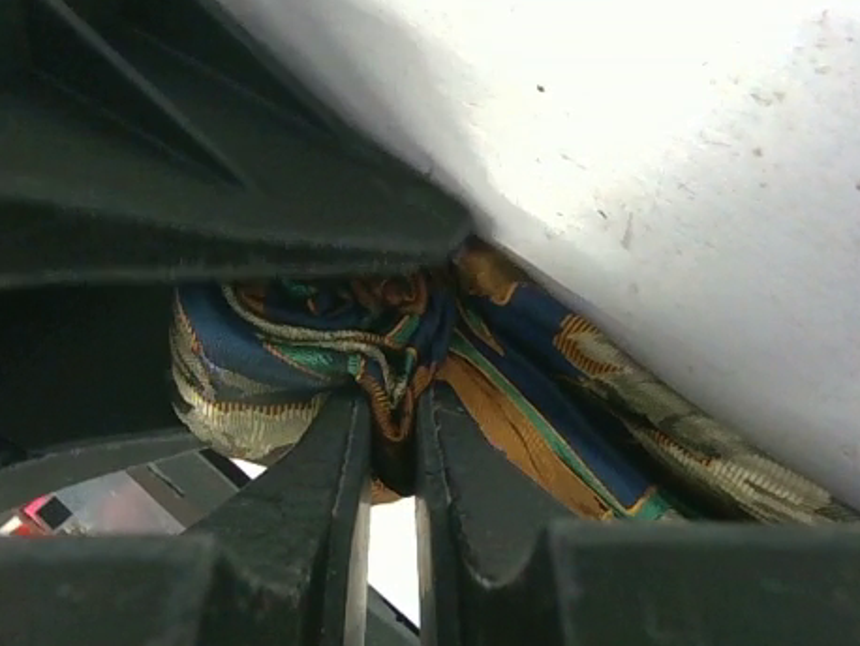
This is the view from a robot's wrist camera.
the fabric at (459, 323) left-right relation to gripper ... Right.
